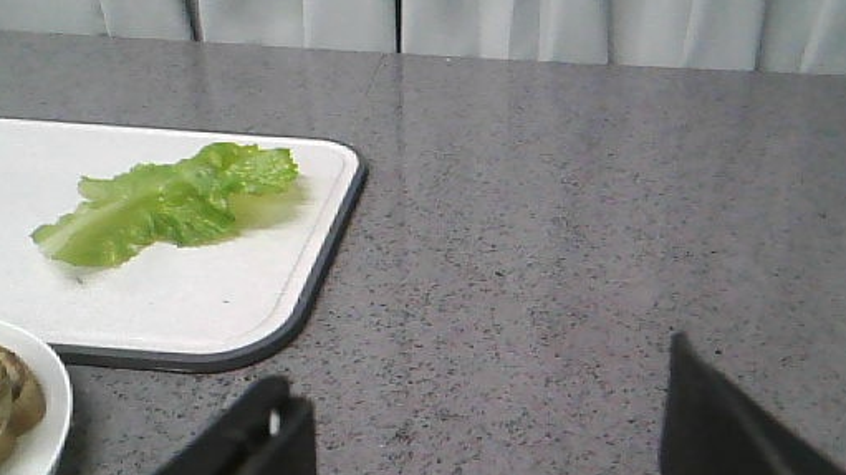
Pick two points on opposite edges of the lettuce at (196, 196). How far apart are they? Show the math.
Real size ~ 15.1 cm
Opposite edges: (34, 239), (297, 170)
Apparent size = sqrt((297 - 34)**2 + (239 - 170)**2) = 272 px
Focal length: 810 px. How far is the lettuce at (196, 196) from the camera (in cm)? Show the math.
Depth = focal length * real size / apparent size = 810 * 15.1 / 272 = 45.0 cm
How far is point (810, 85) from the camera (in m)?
0.755
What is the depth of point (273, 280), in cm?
45.2
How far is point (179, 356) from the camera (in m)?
0.393
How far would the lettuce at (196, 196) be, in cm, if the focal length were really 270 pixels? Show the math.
Depth = focal length * real size / apparent size = 270 * 15.1 / 272 = 15.0 cm
